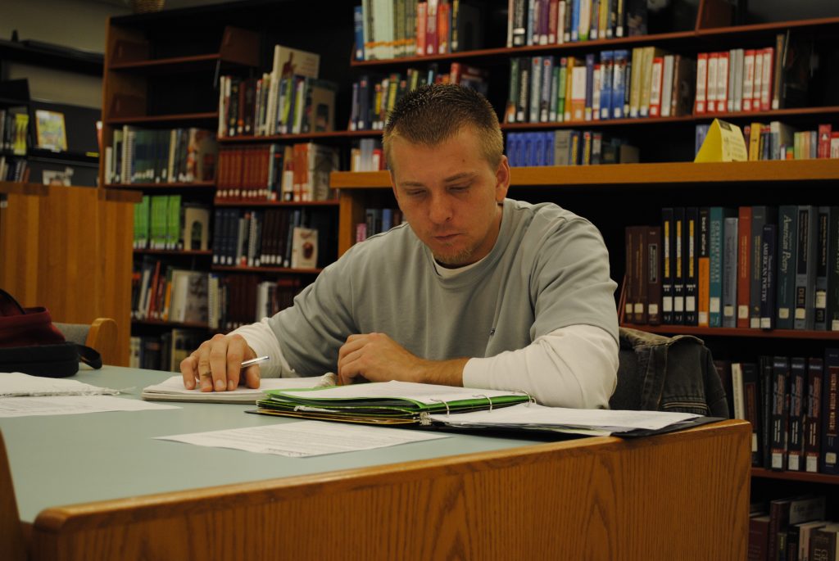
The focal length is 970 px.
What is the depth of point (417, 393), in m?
1.194
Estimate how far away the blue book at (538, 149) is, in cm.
444.5
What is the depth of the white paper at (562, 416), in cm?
103.2
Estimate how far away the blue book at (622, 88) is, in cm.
425.0
